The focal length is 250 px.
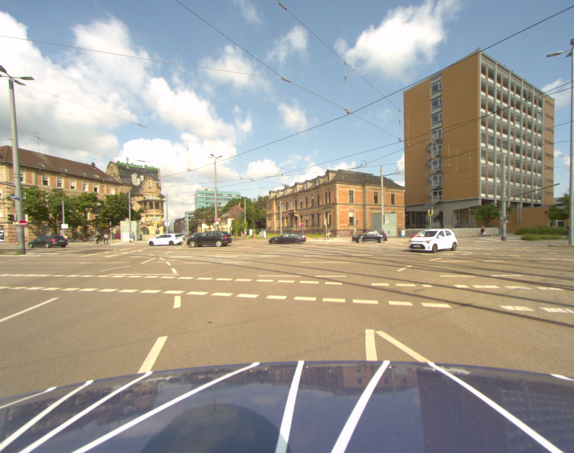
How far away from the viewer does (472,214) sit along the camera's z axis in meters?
54.7

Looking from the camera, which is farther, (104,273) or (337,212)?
(337,212)

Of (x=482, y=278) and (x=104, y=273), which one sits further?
(x=104, y=273)

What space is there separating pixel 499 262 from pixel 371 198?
1597 inches

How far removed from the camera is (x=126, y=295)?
7045 mm

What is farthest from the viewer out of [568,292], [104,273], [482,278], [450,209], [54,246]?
[450,209]

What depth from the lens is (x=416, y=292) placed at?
257 inches

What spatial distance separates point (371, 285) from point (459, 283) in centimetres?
271

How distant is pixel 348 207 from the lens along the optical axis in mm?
48417

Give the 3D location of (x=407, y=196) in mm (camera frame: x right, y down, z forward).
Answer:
(27498, -6717, 56138)

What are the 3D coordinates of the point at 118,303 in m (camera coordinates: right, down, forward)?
(-4.05, 1.87, 6.33)

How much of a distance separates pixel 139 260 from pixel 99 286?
7.70m

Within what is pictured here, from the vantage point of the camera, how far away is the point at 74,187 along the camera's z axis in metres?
63.2

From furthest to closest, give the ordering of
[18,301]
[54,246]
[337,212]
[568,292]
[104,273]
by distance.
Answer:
[337,212], [54,246], [104,273], [18,301], [568,292]

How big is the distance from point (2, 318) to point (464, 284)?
11.3 meters

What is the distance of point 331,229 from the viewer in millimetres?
49049

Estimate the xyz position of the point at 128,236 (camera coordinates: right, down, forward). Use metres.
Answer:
(-31.80, 2.17, 53.12)

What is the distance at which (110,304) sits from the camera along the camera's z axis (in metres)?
6.22

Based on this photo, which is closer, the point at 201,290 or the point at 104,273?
the point at 201,290

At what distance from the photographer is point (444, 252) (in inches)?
546

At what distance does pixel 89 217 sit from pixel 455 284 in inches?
3119

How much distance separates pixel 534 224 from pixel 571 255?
4614 cm

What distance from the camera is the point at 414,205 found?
208 feet
